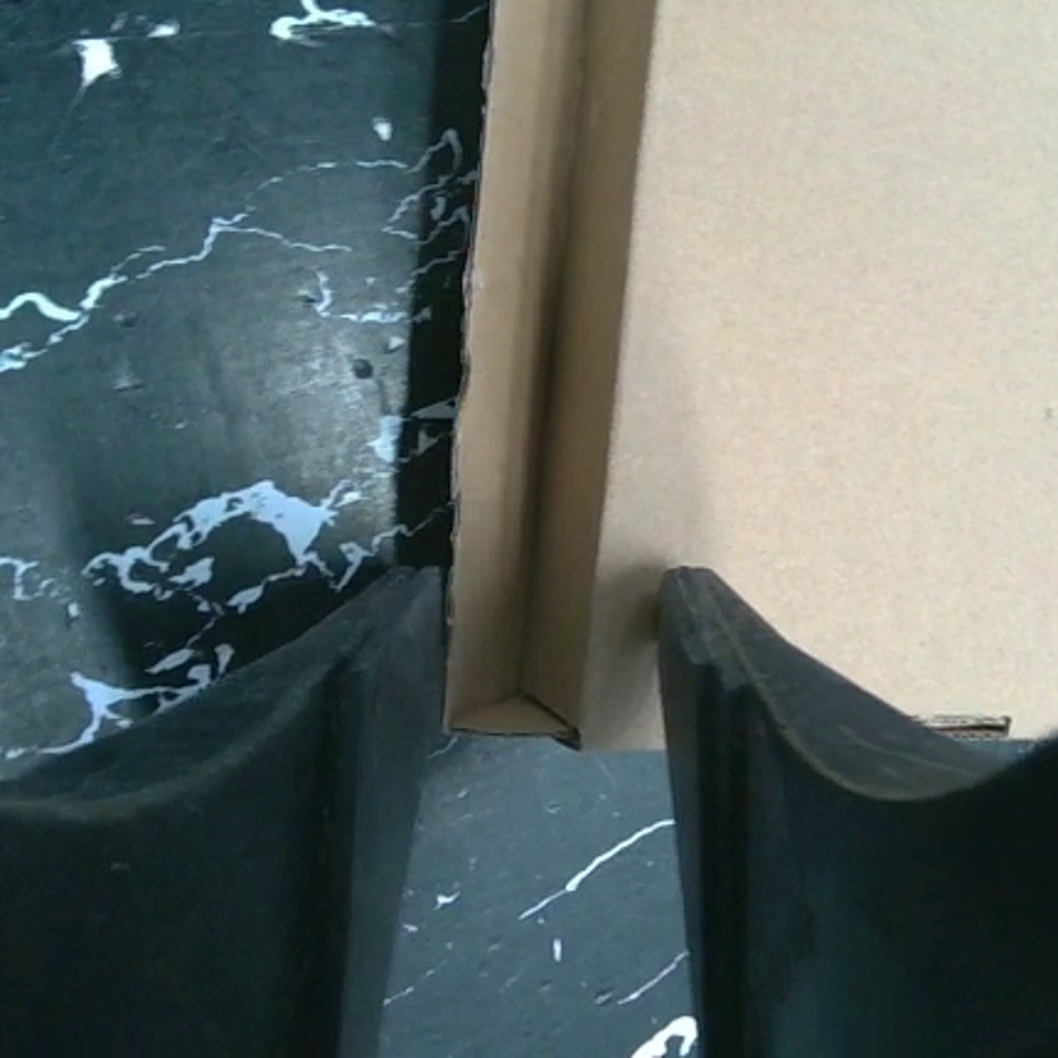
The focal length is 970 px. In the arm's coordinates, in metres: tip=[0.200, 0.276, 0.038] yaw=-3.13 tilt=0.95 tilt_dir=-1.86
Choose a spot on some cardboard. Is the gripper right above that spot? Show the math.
Cardboard: pixel (845, 171)
Where the gripper would land: (539, 584)
Error right in the image ≈ 0.049 m
Error up in the image ≈ 0.068 m
Image right, in the arm's axes = (cos(yaw), sin(yaw)) = (cos(-3.13), sin(-3.13)) = (-1.000, -0.012)
Image up, in the arm's axes = (-sin(yaw), cos(yaw)) = (0.012, -1.000)
Move = error right * image right + error up * image up = 0.049 * (-1.000, -0.012) + 0.068 * (0.012, -1.000) = (-0.048, -0.069) m
Goal = tip + move = (0.200, 0.276) + (-0.048, -0.069) = (0.152, 0.207) m
Length of the move = sqrt((-0.048)^2 + (-0.069)^2) = 0.084 m
Lined up (within 0.02 m)? 0.084 >= 0.02, so no
